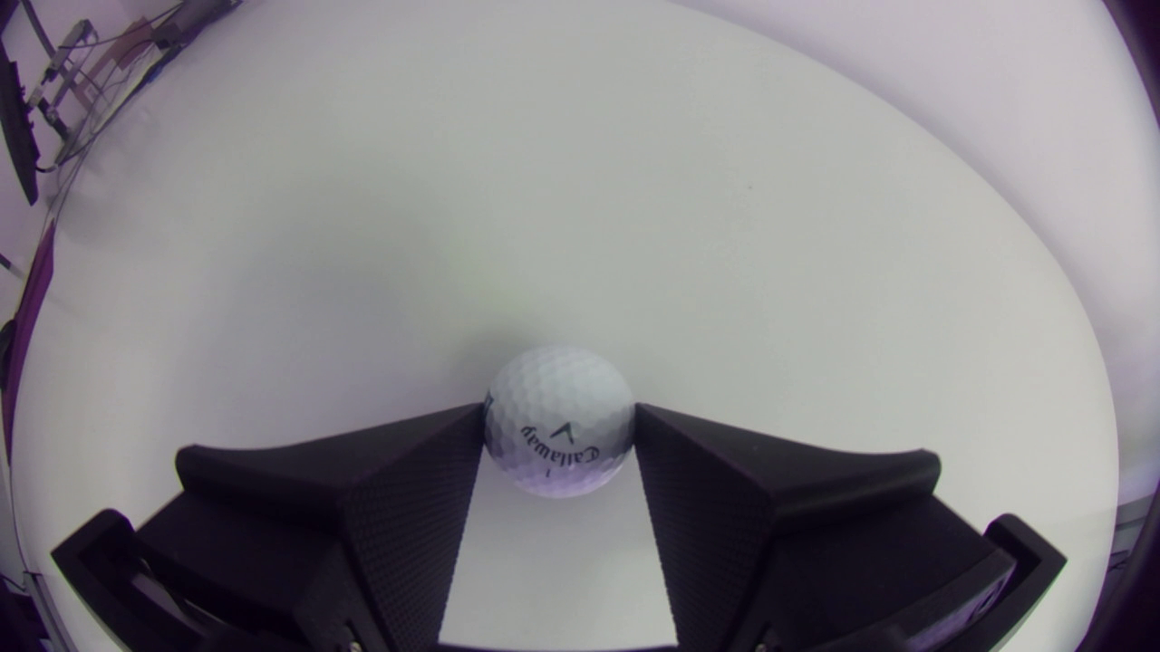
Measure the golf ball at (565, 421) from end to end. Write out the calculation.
True span ≈ 4.8 cm
Edge pixels: (484, 417), (633, 426)
Span in the image = √((633 − 484)² + (426 − 417)²) = 149 px
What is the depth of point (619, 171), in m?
0.187
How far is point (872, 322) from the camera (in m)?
0.154
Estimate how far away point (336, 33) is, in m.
0.266
